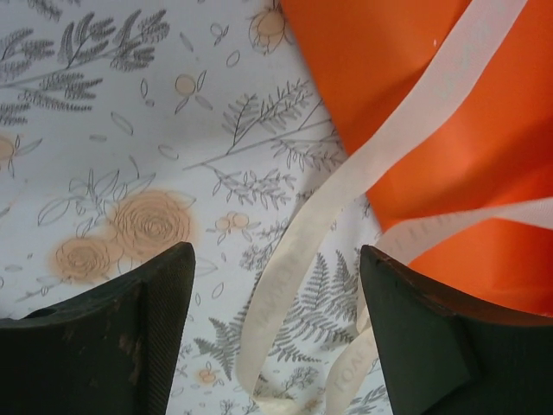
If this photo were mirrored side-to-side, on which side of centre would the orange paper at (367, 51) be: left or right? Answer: left
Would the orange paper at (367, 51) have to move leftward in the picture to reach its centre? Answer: yes
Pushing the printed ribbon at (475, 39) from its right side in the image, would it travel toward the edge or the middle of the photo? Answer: the middle
